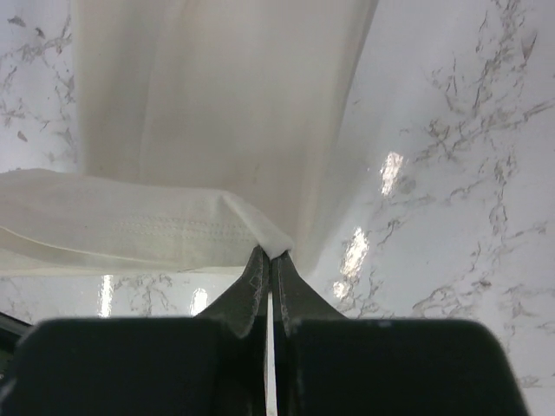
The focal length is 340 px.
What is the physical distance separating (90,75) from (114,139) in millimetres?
51

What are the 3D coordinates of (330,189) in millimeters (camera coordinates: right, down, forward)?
(41, -14, 251)

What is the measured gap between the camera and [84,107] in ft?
0.892

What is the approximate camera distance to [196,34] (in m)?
0.235

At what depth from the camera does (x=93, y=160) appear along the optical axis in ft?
0.941

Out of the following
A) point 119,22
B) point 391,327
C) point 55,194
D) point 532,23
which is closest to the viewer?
point 391,327

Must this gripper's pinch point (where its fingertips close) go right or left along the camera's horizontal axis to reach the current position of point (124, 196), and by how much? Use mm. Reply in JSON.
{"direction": "left", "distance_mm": 67}

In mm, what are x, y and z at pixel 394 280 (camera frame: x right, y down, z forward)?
(92, 56, 264)

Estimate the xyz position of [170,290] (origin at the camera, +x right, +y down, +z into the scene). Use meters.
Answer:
(-0.099, 0.076, 0.316)

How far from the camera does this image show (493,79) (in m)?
0.206

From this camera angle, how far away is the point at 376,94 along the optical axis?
0.223m

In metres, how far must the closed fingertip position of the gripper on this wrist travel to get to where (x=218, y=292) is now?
0.173

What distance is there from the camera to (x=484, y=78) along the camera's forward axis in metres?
0.207

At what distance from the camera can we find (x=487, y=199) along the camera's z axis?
0.230m

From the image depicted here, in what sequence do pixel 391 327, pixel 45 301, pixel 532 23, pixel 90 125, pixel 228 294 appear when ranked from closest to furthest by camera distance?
pixel 391 327, pixel 228 294, pixel 532 23, pixel 90 125, pixel 45 301

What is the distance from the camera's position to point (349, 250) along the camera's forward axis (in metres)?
0.264

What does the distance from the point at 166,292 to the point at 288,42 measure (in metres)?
0.239

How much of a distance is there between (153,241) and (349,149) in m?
0.153

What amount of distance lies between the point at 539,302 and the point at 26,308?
1.593 feet

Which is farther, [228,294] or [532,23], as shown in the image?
[532,23]

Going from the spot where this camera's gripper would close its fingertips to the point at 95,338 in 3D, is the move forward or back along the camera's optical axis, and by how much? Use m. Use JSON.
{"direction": "back", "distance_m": 0.116}

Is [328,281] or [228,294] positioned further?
[328,281]

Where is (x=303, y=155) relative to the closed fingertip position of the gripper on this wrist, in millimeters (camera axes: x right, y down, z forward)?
(22, -60, 98)

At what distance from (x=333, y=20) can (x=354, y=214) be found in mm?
132

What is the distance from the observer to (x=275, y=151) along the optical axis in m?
0.250

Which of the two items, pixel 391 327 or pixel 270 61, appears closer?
pixel 391 327

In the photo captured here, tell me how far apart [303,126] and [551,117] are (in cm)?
15.4
